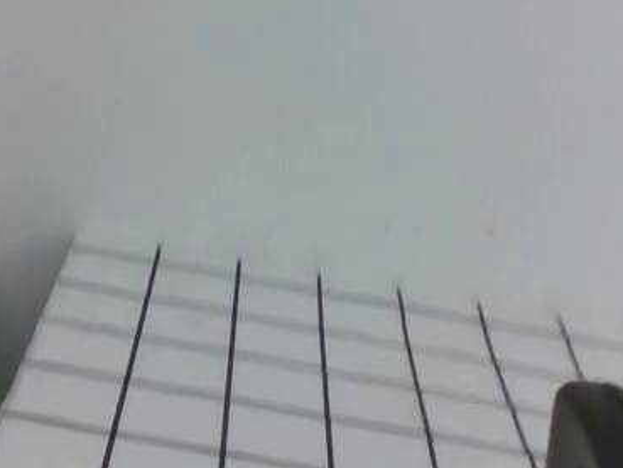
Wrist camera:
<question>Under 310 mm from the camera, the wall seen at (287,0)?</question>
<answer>No.</answer>
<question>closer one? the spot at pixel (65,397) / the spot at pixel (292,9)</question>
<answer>The spot at pixel (65,397).</answer>
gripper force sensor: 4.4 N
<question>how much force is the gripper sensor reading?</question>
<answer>it's reading 4.4 N.</answer>
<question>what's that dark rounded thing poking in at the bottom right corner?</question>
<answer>it looks like part of the gripper, probably a finger.</answer>
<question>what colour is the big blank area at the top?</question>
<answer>pale greyish white</answer>
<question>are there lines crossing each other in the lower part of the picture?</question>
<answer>yes, there are lines crossing to make a grid.</answer>
